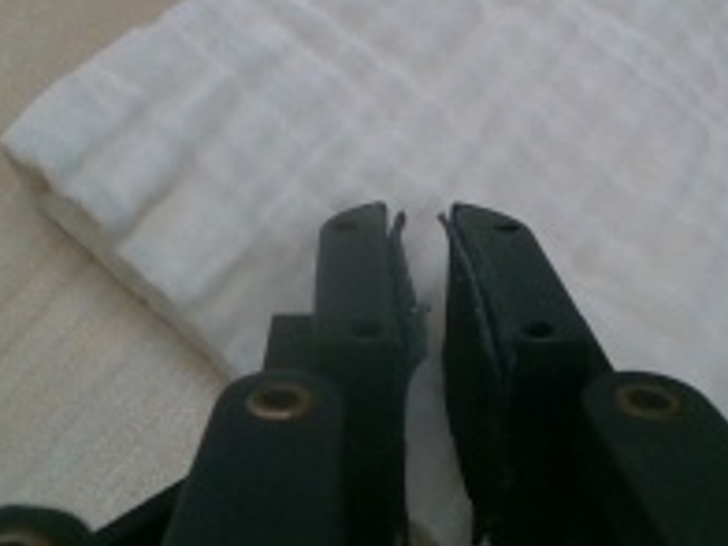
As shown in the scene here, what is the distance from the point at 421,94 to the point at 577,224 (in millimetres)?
31

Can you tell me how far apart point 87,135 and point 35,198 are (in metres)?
0.011

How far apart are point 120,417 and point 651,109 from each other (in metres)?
0.095

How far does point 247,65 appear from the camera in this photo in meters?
0.118

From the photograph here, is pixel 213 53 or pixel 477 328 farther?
pixel 213 53

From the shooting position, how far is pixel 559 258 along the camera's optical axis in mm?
108

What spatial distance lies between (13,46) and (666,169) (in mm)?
107

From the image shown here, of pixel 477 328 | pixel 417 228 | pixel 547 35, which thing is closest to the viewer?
pixel 477 328

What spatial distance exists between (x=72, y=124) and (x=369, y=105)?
42 millimetres

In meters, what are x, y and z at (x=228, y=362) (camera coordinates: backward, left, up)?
(-0.092, 0.015, -0.010)

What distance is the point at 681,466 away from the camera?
6.4 cm

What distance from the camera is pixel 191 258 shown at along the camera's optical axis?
96 millimetres

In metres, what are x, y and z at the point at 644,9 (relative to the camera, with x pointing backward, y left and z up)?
(-0.148, -0.052, 0.049)

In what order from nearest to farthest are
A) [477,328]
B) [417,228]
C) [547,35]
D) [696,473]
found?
[696,473] → [477,328] → [417,228] → [547,35]

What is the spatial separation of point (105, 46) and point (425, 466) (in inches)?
3.13

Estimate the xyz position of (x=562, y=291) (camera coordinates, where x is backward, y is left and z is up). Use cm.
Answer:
(-8.2, -2.0, -0.2)

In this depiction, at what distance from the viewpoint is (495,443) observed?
0.079m

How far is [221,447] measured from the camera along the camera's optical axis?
0.065 metres

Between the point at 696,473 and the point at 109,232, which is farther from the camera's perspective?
the point at 109,232

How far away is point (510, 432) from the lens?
77 millimetres

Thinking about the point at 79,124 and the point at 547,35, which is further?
the point at 547,35

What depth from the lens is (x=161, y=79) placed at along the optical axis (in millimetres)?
112

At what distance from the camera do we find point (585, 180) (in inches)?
4.64
